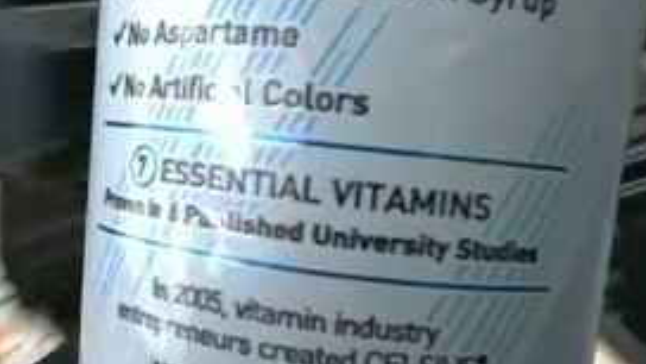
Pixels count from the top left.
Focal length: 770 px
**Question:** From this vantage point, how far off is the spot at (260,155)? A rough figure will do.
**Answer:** 7 centimetres

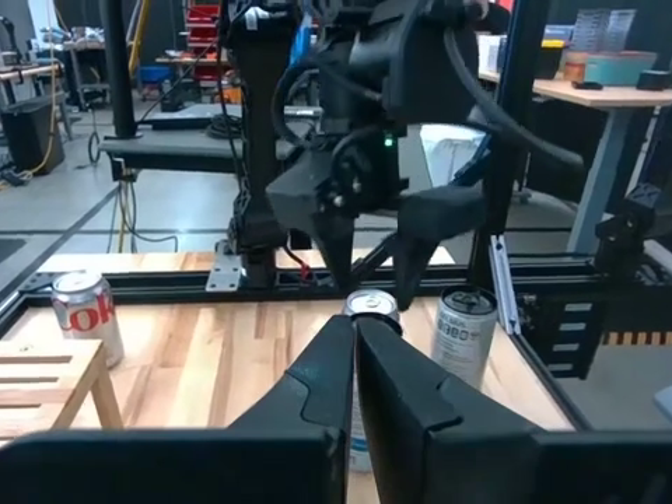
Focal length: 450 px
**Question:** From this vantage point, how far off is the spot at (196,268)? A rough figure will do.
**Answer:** 80 centimetres

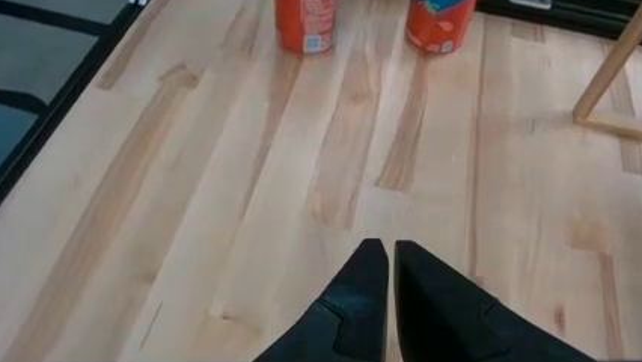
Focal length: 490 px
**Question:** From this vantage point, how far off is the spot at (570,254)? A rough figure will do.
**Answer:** 39 centimetres

